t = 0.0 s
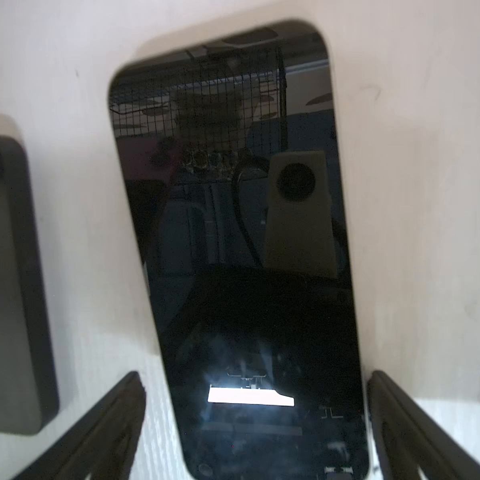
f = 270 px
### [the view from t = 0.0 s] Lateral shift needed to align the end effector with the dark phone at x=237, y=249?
Left: 0.2 inches

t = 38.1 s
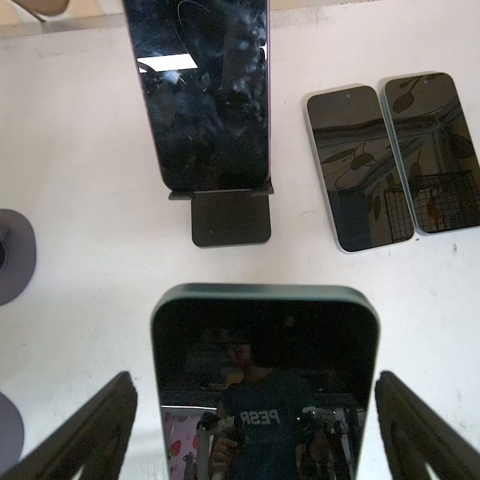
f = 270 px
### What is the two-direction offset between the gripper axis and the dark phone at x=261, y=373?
Right: 0.1 inches, then up: 0.4 inches

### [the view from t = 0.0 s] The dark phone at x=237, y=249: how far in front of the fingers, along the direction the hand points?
0.7 inches

